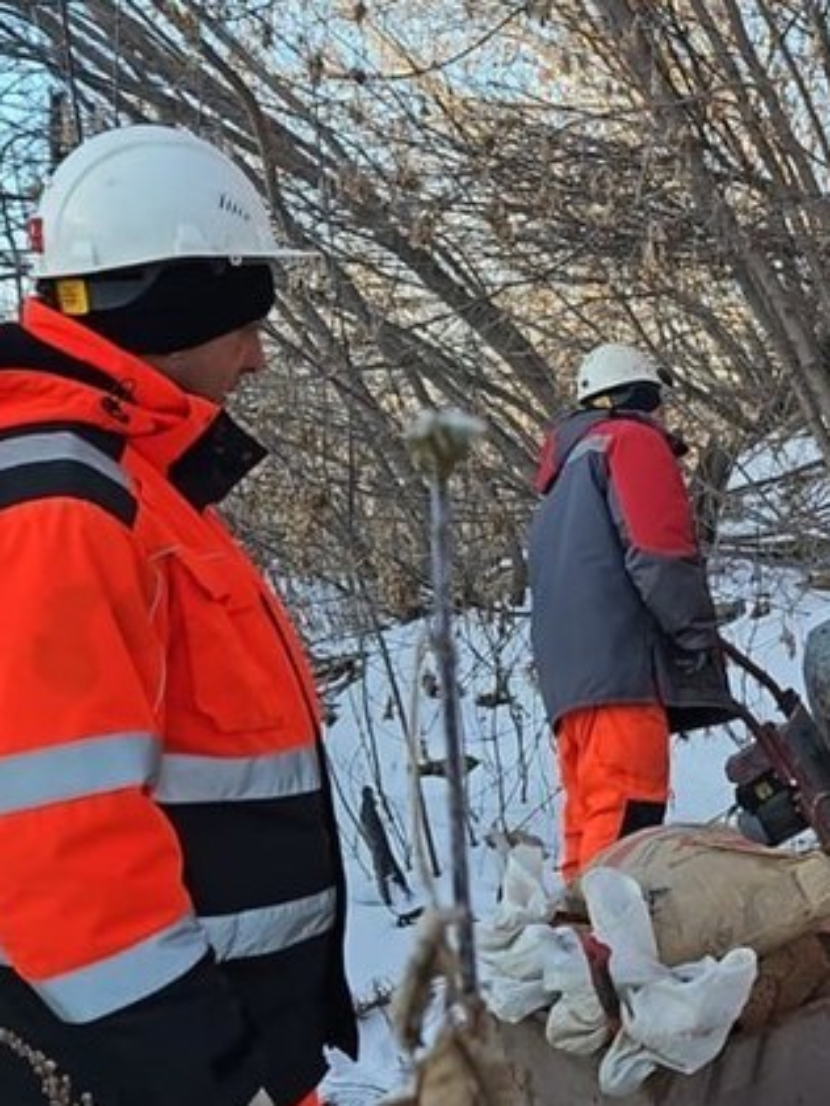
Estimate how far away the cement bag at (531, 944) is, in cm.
323.2
